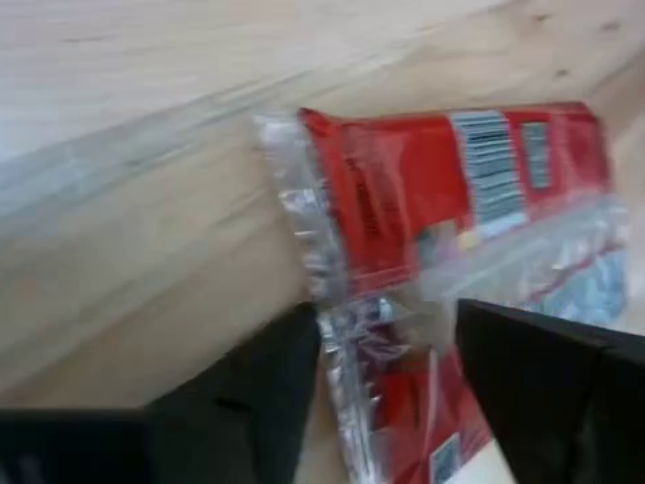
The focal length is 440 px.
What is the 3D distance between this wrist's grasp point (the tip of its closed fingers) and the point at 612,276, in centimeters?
9.9

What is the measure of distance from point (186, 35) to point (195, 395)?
6.0cm

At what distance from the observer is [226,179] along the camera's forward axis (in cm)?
8.0

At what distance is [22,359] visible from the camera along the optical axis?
0.070 metres

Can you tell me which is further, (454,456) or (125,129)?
(454,456)

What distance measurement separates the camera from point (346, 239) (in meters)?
0.091

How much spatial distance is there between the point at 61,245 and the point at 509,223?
0.341ft

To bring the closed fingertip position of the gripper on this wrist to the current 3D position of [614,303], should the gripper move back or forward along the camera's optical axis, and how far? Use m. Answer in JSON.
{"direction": "forward", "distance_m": 0.044}

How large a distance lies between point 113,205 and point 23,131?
0.017m

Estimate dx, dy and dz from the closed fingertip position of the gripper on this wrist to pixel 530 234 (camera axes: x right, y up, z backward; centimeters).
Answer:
(4.5, 2.2, -1.3)

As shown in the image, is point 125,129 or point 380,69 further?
point 380,69

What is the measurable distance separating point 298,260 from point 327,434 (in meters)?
0.038

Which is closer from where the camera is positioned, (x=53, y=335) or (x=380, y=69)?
(x=53, y=335)

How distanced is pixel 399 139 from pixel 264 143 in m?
0.033

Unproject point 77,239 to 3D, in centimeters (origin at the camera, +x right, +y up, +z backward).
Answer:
(-4.0, 0.0, -7.3)

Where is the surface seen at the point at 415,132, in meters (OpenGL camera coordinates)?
(0.022, 0.026, -0.101)

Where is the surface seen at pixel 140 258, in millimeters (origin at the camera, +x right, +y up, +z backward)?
(-30, -3, -73)

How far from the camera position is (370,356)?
0.308ft

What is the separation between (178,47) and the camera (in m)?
0.076

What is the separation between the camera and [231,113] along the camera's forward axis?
8.0cm

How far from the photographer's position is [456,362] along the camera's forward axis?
0.347 feet

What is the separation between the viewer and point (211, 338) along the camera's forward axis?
0.265 ft

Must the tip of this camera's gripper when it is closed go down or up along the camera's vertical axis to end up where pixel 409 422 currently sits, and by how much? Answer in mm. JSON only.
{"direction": "down", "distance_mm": 21}

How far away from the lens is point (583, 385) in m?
0.060
